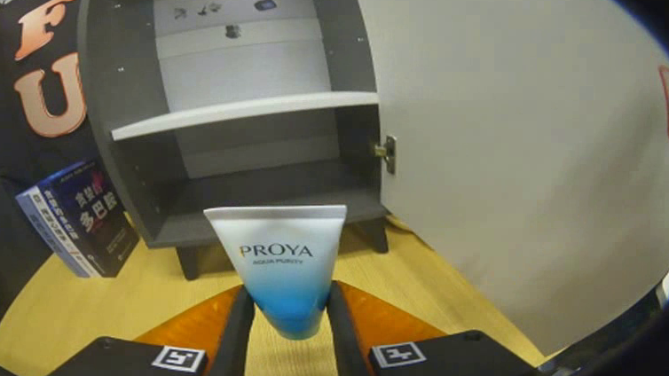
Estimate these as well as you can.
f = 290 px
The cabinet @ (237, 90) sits 54.2 cm from the camera.
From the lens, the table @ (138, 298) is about 35.5 cm away.
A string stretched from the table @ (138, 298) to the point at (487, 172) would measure 50.5 cm.
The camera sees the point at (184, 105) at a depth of 51.9 cm.
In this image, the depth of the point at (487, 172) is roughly 22.2 cm.
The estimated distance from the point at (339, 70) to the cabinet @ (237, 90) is 21.6 cm.
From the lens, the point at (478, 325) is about 29.4 cm away.
